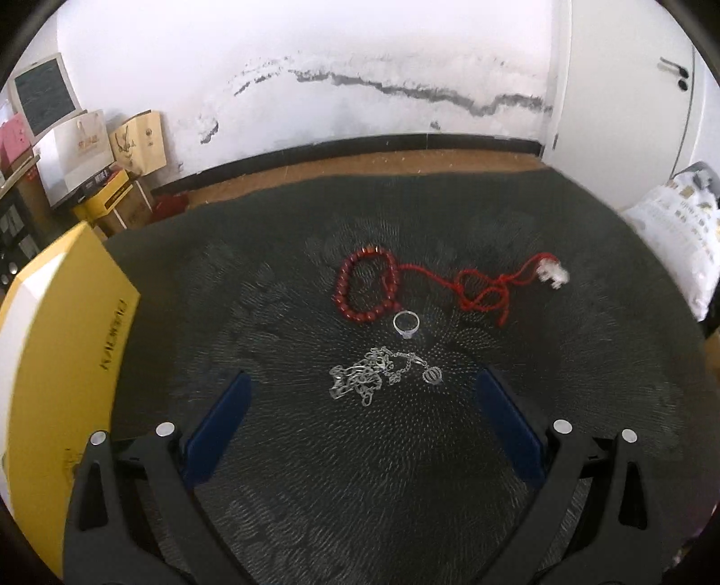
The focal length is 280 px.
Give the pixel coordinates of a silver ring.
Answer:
(406, 324)

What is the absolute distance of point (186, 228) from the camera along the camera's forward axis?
1.024 ft

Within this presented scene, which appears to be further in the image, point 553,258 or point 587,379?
point 553,258

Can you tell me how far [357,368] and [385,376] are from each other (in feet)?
0.065

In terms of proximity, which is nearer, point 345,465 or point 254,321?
point 345,465

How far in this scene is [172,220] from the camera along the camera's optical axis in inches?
13.17

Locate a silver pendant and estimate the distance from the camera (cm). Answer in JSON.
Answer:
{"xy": [555, 272], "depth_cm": 21.7}

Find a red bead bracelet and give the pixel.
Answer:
(367, 284)

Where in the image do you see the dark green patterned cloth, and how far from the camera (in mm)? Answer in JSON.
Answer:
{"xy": [314, 472], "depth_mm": 140}

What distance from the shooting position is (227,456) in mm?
144

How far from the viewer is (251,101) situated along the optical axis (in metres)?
1.079

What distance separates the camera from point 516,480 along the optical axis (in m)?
0.122

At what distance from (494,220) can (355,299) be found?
184 millimetres

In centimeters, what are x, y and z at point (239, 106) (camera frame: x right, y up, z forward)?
(-62.5, 95.1, 108.3)

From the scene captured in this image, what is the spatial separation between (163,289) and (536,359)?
35.6cm

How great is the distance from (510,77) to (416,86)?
593 millimetres

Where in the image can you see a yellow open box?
(67,360)

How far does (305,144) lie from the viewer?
52.18 inches

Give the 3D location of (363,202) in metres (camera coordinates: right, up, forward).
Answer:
(0.003, 0.102, 0.305)

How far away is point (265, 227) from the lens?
28.9 centimetres

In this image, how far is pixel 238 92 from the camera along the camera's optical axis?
1021 mm

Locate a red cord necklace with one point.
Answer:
[484, 288]

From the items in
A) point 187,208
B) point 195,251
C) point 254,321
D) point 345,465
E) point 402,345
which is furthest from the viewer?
point 187,208
